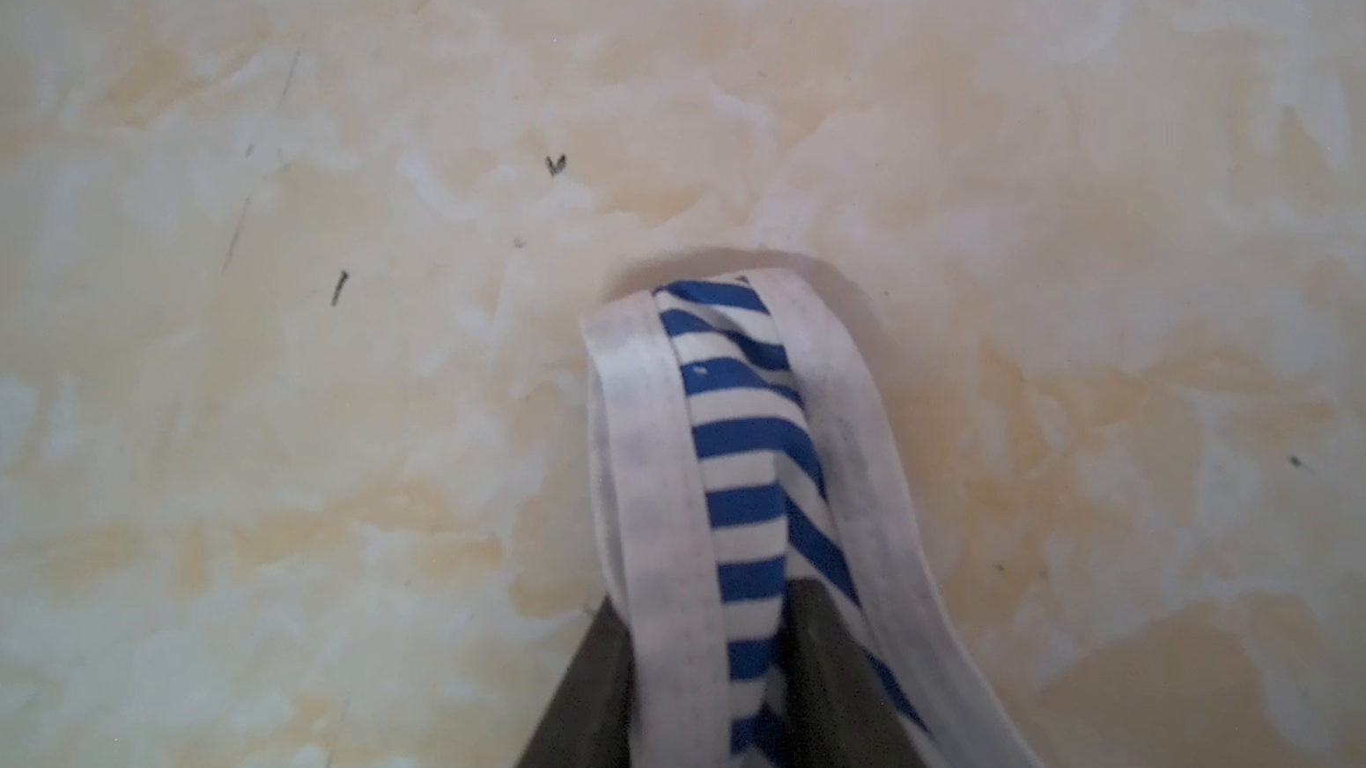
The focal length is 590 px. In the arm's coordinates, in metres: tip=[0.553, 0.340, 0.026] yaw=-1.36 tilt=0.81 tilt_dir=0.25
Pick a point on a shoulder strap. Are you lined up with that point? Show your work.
Shoulder strap: pixel (719, 477)
Spot straight below the gripper: (708, 640)
Gap right in the image ≈ 0.002 m
Gap up in the image ≈ 0.023 m
Image right, in the arm's axes = (cos(yaw), sin(yaw)) = (cos(-1.36), sin(-1.36)) = (0.209, -0.978)
Image up, in the arm's axes = (-sin(yaw), cos(yaw)) = (0.978, 0.209)
Move = gap right * image right + gap up * image up = 0.002 * (0.209, -0.978) + 0.023 * (0.978, 0.209) = (0.023, 0.003) m
Goal = tip + move = (0.553, 0.340) + (0.023, 0.003) = (0.576, 0.343) m
Length of the move = sqrt(0.023^2 + 0.003^2) = 0.023 m
Lined up (within 0.02 m)? 0.023 >= 0.02, so no
